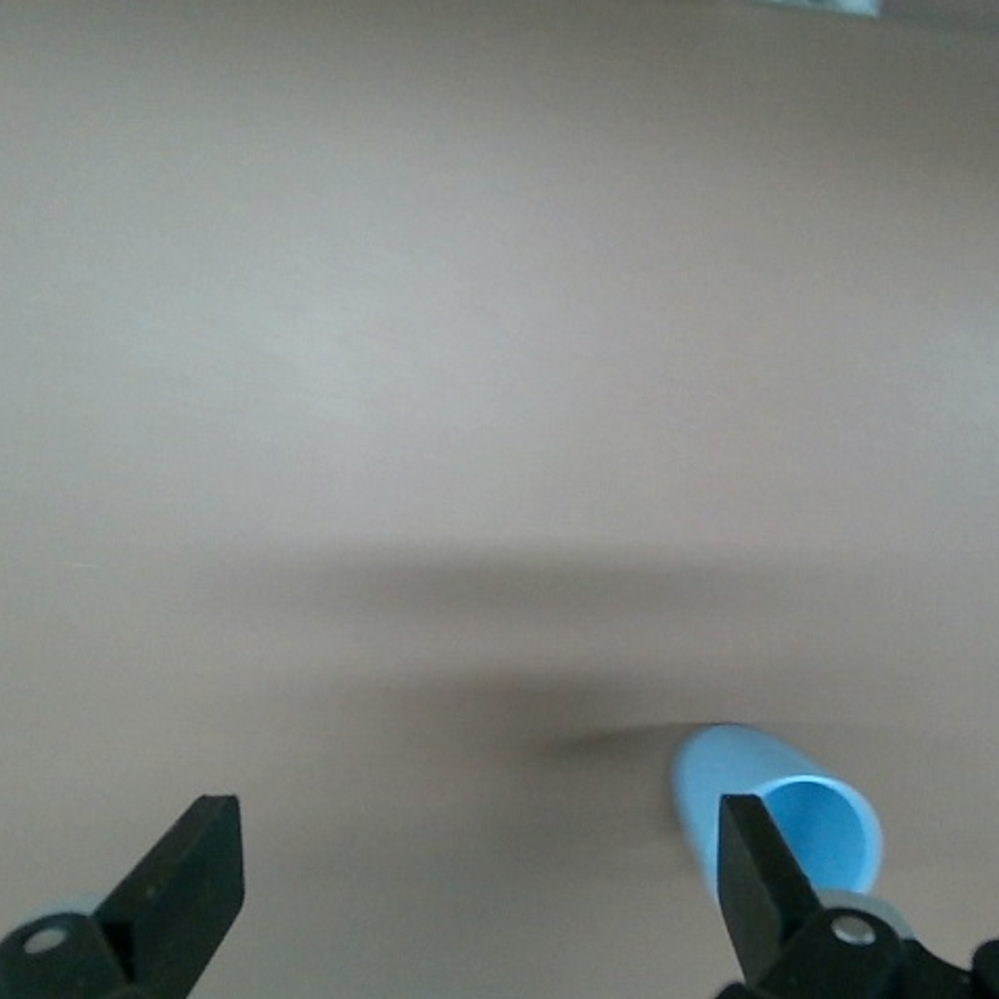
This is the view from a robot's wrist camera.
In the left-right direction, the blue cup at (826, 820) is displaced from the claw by 14.9 cm right.
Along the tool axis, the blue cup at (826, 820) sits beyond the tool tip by 20.9 cm.
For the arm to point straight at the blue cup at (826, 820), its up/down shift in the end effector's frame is 10.5 cm down.
